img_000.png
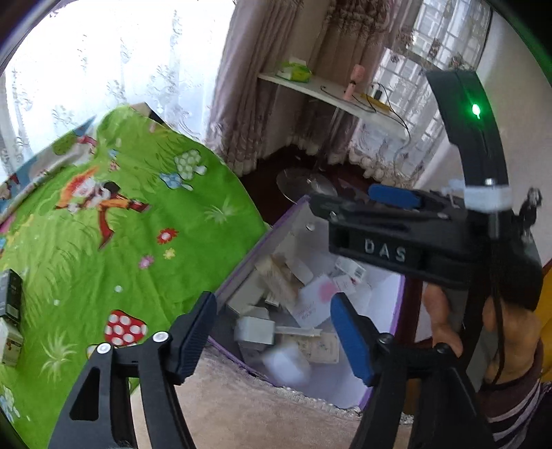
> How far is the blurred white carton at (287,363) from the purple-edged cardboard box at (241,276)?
5.7 in
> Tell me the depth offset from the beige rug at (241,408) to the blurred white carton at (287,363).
5.3 in
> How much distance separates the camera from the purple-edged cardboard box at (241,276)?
11.9 in
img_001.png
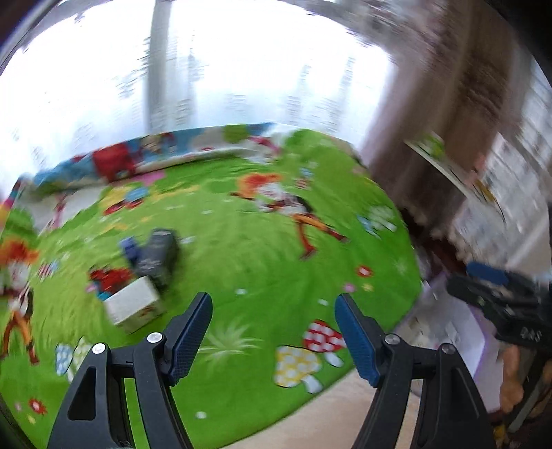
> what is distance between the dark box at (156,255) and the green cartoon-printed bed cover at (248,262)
5.4 in
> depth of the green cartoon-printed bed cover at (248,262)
12.8 in
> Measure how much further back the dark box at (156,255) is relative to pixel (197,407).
3.1 in
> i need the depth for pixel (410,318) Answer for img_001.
11.8 in
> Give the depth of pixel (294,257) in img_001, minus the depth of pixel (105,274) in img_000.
4.6 in
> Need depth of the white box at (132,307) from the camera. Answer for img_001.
7.9 in
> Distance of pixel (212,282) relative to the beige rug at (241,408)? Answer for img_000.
6.3 in
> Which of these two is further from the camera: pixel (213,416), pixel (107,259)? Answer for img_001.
Pixel (107,259)
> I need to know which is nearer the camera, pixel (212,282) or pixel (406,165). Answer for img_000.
Pixel (212,282)
